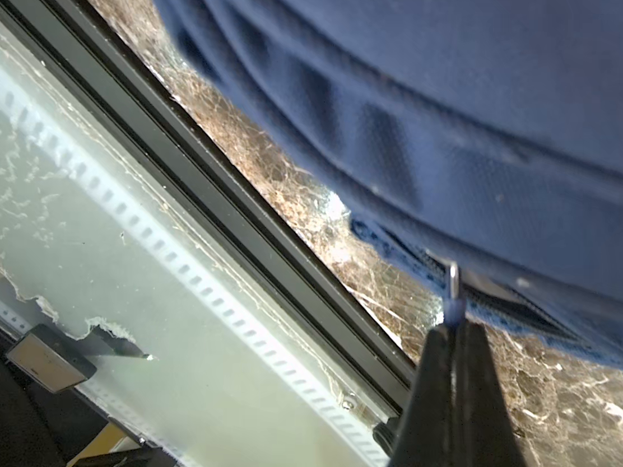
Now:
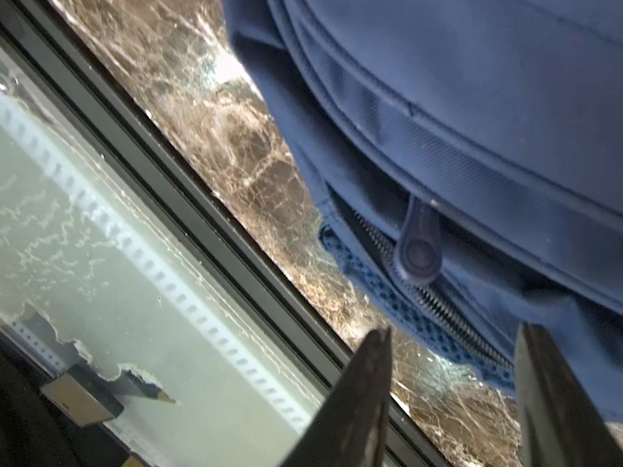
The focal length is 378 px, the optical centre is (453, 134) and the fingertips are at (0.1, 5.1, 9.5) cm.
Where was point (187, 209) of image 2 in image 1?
[146, 122]
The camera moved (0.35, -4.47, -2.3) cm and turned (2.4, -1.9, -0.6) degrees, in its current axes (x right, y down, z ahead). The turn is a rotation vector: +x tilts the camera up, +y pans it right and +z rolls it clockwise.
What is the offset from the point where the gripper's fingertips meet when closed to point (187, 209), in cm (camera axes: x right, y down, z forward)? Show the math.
Match in image 1: (146, 122)
Lens distortion: small, but non-square pixels can throw off triangulation
Estimated depth ~ 24.1 cm
Right of the camera ~ -17.0 cm
Down from the camera ~ 4.5 cm
From the fingertips = (right, down, depth) - fingertips = (-17.0, 4.5, 24.1) - (0.1, 5.1, 9.5) = (-17.1, -0.6, 14.6) cm
Between the fingers? no
